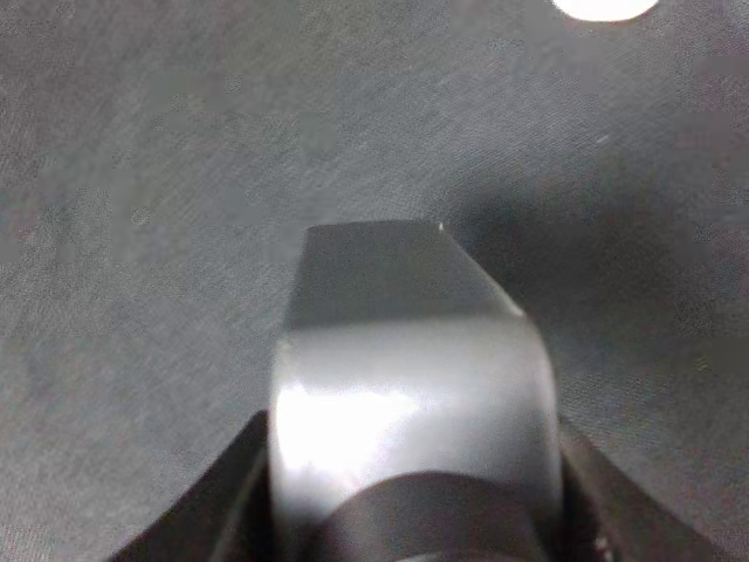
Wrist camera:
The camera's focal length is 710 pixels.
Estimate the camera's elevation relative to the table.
Approximately 0.32 m
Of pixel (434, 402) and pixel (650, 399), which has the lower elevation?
Pixel (650, 399)
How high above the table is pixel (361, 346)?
Approximately 0.23 m
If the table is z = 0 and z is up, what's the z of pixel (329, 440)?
Approximately 0.23 m
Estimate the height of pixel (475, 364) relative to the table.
Approximately 0.23 m
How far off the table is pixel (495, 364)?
Approximately 0.23 m
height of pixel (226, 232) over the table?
Approximately 0.00 m
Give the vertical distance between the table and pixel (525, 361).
Approximately 0.23 m
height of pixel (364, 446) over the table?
Approximately 0.23 m
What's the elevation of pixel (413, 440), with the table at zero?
Approximately 0.23 m
